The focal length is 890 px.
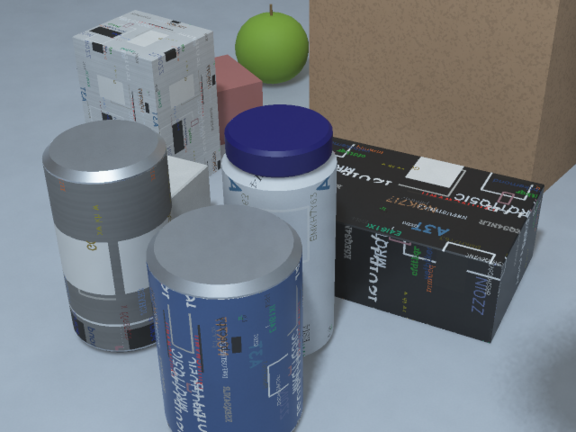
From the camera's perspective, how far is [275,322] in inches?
16.22

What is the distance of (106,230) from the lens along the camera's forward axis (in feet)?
1.54

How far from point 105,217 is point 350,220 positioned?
148mm

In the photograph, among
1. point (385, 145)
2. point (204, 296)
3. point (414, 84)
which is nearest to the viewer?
point (204, 296)

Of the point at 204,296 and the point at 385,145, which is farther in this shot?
the point at 385,145

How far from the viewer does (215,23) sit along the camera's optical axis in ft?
3.13

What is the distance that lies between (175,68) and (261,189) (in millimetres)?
201

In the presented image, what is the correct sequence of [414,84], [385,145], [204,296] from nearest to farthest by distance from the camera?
[204,296]
[414,84]
[385,145]

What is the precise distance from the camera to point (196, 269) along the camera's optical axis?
1.323 feet

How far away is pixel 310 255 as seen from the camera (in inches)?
18.55

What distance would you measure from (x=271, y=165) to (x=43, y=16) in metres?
0.63

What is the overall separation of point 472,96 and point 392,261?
169 mm

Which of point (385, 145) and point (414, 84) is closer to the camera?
point (414, 84)

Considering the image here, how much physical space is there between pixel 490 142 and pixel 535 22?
0.319 feet

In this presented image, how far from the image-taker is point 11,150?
726 mm

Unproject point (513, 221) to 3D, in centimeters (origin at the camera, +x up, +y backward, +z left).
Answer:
(-0.3, -52.7, -13.3)

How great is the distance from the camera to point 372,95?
692 millimetres

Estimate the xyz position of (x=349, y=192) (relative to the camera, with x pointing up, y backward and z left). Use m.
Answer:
(0.015, -0.557, -0.038)

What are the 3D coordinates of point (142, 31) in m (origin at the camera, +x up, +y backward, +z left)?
(0.131, -0.634, 0.103)

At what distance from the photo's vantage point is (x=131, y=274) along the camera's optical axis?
48.8 cm

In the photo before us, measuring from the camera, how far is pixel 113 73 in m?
0.62

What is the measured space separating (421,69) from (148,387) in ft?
1.01
